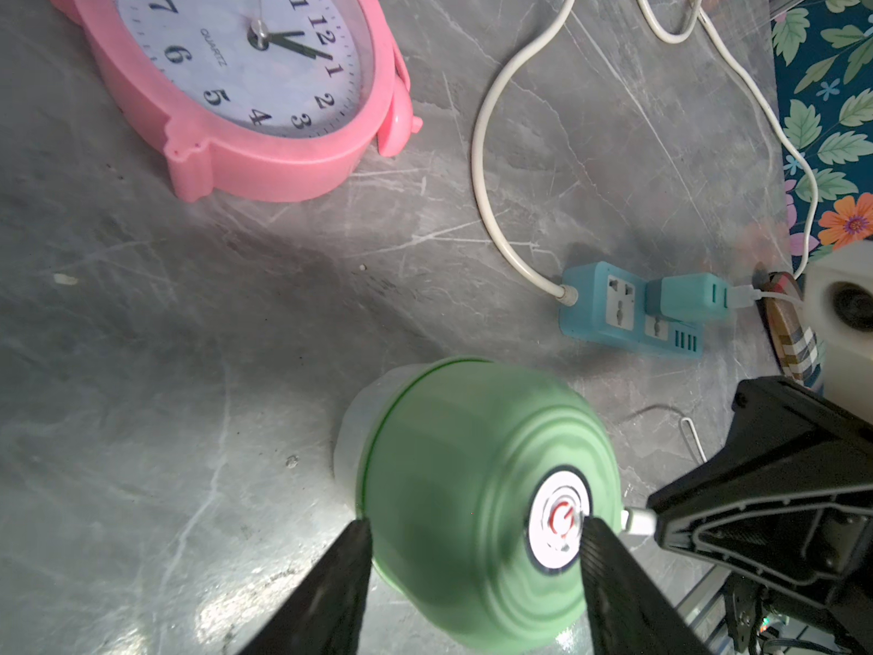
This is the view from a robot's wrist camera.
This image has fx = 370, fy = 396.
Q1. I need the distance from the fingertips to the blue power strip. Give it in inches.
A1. 7.8 inches

